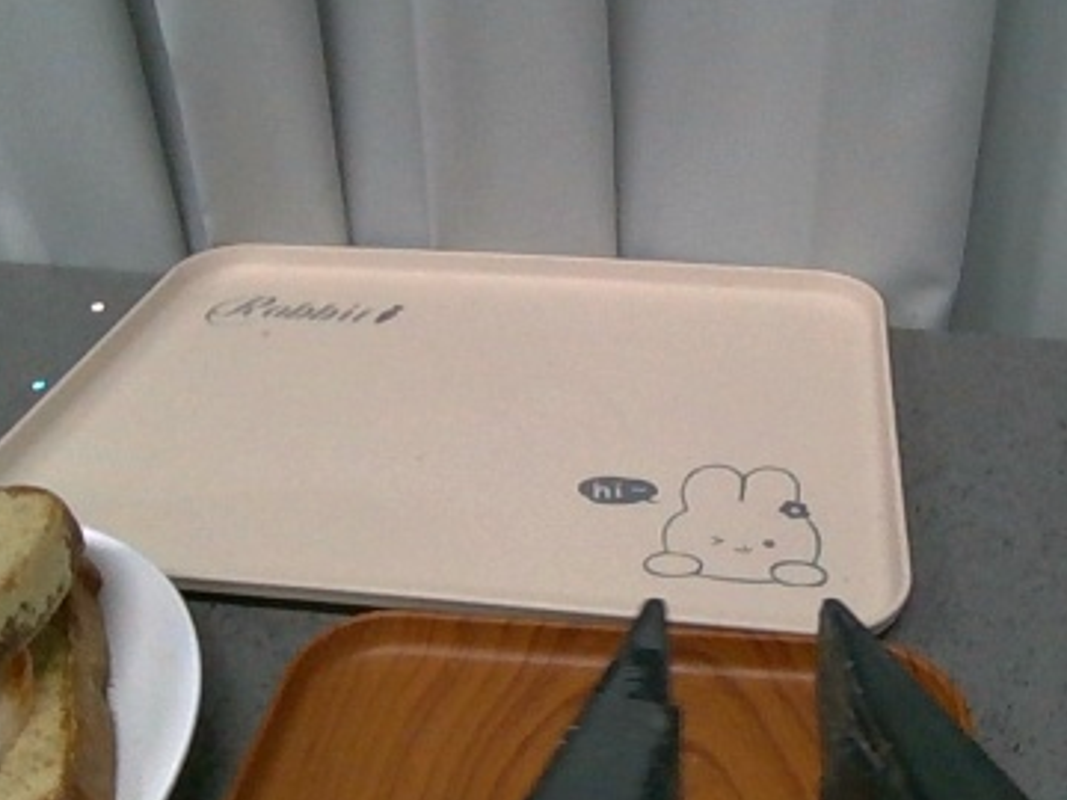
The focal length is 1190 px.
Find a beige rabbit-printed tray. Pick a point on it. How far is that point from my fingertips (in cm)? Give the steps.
Where the fingertips would meet: pixel (711, 628), depth ≈ 10.0 cm
Beige rabbit-printed tray: pixel (552, 437), depth ≈ 51.4 cm
Forward = object depth - fingertip depth = 51.4 - 10.0 = 41.4 cm
Right of the fingertips ≈ -3.7 cm
Down from the fingertips ≈ 1.0 cm
Distance = sqrt(forward^2 + right^2 + down^2) = sqrt(41.4^2 + (-3.7)^2 + 1.0^2) = 41.6 cm
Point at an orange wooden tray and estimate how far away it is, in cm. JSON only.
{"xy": [410, 733], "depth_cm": 37.4}
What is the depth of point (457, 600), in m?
0.413
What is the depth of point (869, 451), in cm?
50.0
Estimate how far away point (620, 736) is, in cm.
8.0
